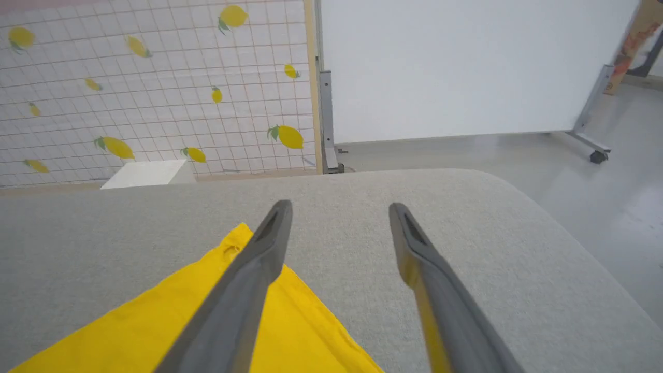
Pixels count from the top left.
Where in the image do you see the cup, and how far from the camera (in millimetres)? I can't tell, because I don't see any cup.
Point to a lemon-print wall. (156, 77)
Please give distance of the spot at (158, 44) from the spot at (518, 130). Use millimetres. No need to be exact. Roughly 1423 millimetres in a straight line.
